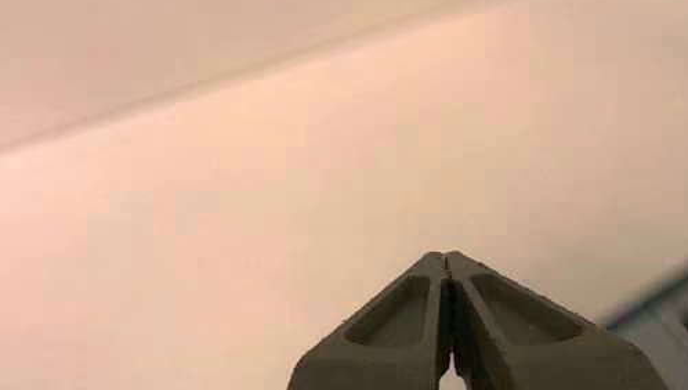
Q: How far away does point (405, 186) sit from the point where this was shot?
A: 43.7 cm
Q: How far away does point (267, 67) sit from the point where this was shot?
A: 53.3 cm
Q: How far away does point (267, 303) sit from the point where this was shot?
A: 39.0 cm
Q: How far away does point (540, 53) sit from the point where this was shot?
A: 51.5 cm
Q: How far away does point (6, 320) sit from the point where this was shot?
A: 40.2 cm
Q: How far away does point (67, 91) sit from the point where this was shot?
A: 48.8 cm
Q: How far from the camera would you say point (542, 158) is?
A: 44.3 cm
Q: How far does point (267, 303) sit from point (6, 320)?
A: 16.4 cm
